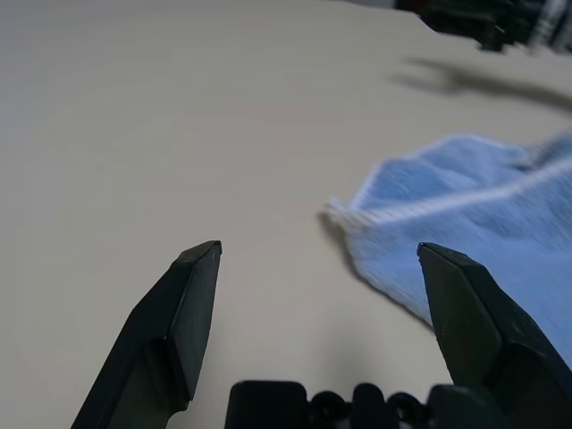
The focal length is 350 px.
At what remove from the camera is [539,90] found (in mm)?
393

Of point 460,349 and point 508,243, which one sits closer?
point 460,349

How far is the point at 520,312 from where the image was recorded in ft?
0.26

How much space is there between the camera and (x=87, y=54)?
0.45 meters

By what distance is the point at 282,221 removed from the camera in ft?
0.79

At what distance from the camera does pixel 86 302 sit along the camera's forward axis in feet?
0.64

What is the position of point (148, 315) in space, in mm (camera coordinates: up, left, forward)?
(-22, 30, 78)

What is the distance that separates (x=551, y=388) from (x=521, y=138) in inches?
12.87

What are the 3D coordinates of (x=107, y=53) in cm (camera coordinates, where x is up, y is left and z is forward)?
(21.4, 23.1, 45.6)

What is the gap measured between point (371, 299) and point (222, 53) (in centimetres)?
39.0

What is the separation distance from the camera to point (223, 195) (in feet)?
0.85

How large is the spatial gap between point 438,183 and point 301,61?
0.28 metres

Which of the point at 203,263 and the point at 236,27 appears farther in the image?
the point at 236,27

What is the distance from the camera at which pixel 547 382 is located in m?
0.07

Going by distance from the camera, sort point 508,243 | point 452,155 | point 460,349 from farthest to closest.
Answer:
point 452,155 → point 508,243 → point 460,349

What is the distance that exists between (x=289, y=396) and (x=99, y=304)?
168 mm

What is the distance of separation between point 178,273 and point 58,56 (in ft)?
1.62

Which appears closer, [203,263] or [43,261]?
[203,263]

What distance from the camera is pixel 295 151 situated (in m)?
0.30

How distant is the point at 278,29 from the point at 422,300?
0.48 meters

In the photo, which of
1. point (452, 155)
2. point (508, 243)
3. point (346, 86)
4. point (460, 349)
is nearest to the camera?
point (460, 349)

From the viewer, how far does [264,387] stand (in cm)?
6.3

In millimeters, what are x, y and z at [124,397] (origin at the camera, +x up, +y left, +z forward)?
(-32, 29, 63)
